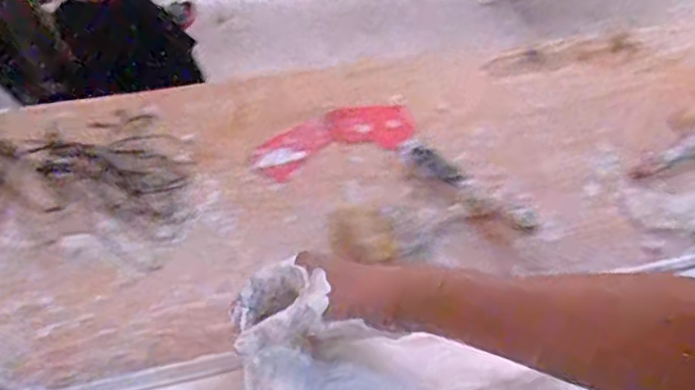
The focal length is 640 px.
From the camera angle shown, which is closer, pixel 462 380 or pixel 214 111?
pixel 462 380

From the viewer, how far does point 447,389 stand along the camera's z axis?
54.1 cm

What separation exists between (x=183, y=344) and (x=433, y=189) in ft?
1.04

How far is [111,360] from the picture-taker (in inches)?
23.41

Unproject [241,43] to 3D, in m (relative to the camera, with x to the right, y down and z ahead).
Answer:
(-0.348, -0.499, 2.093)

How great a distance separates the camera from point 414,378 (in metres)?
0.54

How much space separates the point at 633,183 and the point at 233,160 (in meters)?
0.48

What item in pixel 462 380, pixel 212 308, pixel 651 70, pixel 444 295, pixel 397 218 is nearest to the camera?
pixel 444 295

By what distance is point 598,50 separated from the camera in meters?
0.92

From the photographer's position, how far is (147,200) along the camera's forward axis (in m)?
0.70

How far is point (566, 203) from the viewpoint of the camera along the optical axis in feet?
2.43

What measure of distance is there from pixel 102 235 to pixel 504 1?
1.85 meters

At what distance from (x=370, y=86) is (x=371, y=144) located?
0.330 feet

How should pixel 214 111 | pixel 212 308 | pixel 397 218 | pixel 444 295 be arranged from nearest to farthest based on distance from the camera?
pixel 444 295
pixel 212 308
pixel 397 218
pixel 214 111

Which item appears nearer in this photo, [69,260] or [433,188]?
[69,260]

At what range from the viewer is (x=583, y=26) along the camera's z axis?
226.9cm

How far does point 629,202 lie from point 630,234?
0.152ft

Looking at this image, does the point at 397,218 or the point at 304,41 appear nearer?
the point at 397,218

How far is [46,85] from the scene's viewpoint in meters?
1.33

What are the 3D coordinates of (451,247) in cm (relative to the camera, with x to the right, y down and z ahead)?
(11.0, 5.5, 67.9)

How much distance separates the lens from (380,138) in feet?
2.52

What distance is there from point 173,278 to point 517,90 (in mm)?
502

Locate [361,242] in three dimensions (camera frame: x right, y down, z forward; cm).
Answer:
(1.4, 5.0, 67.6)
